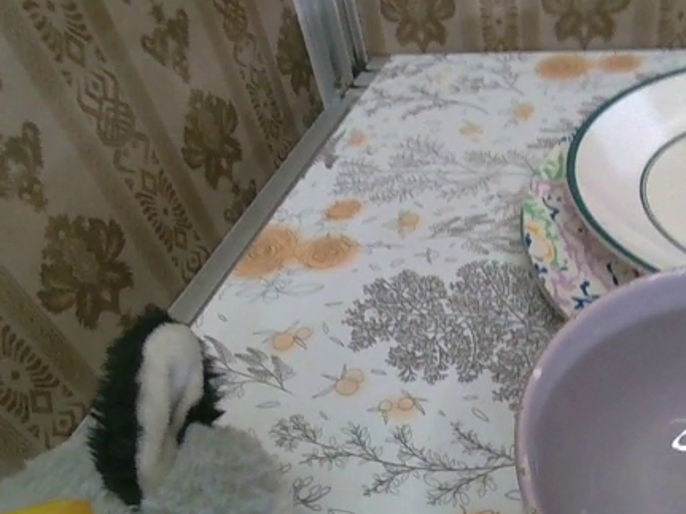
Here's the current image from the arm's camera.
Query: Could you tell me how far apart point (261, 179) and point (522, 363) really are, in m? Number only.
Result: 0.312
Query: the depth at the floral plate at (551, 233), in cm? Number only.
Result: 29.9
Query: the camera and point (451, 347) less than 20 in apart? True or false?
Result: True.
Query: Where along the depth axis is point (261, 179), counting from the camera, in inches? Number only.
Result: 20.6
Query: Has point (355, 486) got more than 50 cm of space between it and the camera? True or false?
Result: False.
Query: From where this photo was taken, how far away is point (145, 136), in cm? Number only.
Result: 41.0
